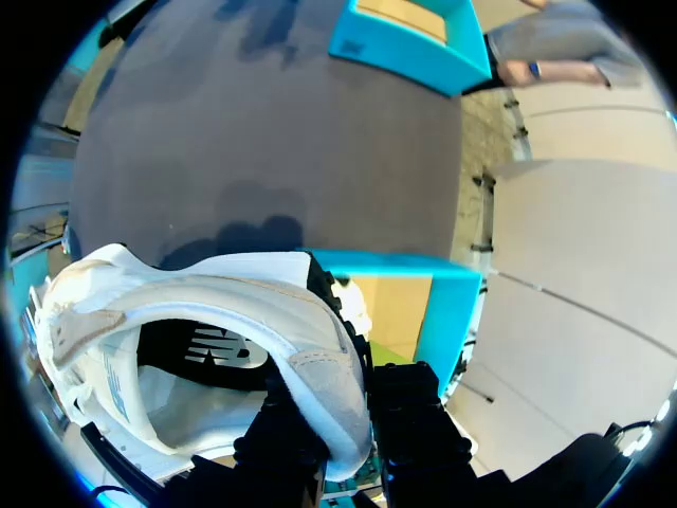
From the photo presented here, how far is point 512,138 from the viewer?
144.8 cm

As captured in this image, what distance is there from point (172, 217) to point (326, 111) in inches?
13.21

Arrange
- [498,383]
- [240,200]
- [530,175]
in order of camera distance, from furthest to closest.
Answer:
[498,383]
[530,175]
[240,200]

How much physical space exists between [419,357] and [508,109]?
2.312 m

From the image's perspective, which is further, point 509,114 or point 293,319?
point 509,114

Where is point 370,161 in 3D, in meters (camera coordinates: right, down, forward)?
(0.032, -0.182, 0.383)

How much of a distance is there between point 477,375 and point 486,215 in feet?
4.439

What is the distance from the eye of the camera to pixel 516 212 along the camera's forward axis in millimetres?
1170

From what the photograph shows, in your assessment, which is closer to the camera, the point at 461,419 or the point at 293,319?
the point at 293,319

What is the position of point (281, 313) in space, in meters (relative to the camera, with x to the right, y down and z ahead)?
(-0.026, 0.020, 0.078)

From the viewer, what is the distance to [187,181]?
11.46 inches

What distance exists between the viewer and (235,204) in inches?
13.00

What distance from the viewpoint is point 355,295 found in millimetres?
363

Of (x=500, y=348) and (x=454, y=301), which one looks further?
(x=500, y=348)

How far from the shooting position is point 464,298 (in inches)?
14.75

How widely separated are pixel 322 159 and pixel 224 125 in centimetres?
19.3

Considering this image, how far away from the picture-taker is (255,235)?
353 millimetres

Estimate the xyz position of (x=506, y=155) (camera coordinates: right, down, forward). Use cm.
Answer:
(133.4, -91.9, 145.2)

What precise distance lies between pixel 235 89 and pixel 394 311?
552 millimetres

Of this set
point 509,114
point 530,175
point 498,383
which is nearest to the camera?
point 530,175

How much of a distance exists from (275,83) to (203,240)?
0.314 metres

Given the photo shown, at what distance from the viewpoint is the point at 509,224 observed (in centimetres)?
125.3

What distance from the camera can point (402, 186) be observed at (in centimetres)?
41.2
